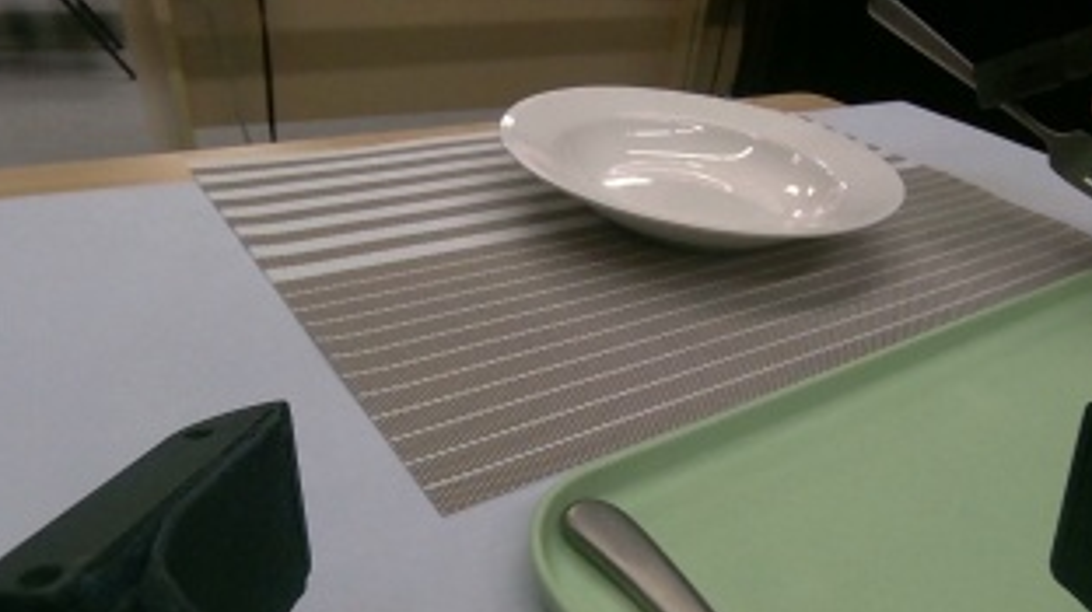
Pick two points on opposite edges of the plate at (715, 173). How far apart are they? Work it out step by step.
Actual size ≈ 20.0 cm
Edges: (503, 135), (899, 207)
Size in the image = √((899 - 503)² + (207 - 135)²) = 402 px
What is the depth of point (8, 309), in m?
0.28
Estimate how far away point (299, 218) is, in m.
0.36
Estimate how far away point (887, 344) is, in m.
0.33
